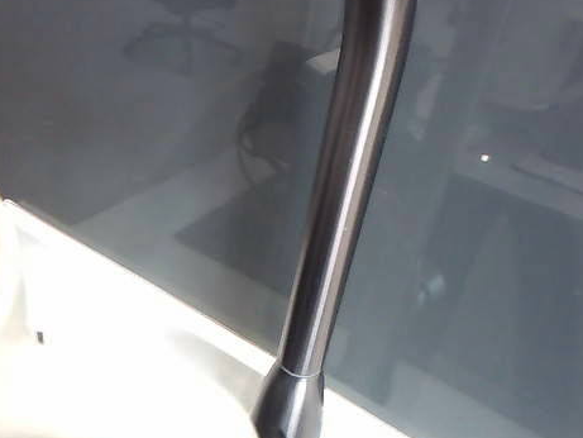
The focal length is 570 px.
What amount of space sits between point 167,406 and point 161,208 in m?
0.325

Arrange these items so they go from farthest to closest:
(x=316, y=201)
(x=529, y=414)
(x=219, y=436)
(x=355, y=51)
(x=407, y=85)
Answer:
(x=529, y=414), (x=407, y=85), (x=316, y=201), (x=355, y=51), (x=219, y=436)

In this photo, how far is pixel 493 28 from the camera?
0.811 ft

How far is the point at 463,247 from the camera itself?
295 mm

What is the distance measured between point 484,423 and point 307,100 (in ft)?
0.690

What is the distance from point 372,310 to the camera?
34.4 cm

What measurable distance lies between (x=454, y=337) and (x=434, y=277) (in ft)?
0.123

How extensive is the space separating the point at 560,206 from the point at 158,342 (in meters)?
0.291

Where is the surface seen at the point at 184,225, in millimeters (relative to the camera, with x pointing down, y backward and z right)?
(5, -392, -73)

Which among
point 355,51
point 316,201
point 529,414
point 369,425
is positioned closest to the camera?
point 355,51

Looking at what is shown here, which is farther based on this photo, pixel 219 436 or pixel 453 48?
pixel 453 48

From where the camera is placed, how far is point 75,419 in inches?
3.01

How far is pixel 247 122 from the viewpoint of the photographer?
327 mm

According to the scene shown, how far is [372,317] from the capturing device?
346 mm

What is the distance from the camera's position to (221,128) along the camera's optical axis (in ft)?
1.109

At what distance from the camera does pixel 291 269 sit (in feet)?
1.159

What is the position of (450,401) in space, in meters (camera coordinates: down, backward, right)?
(0.109, -0.338, 0.095)

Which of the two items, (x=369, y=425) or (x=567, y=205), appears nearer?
(x=567, y=205)

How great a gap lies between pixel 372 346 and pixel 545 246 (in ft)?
0.419

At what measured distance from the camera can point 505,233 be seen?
281mm

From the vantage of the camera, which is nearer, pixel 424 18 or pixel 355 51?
pixel 355 51

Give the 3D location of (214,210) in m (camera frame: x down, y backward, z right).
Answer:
(-0.005, -0.370, -0.049)

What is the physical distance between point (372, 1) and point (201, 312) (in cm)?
29.7
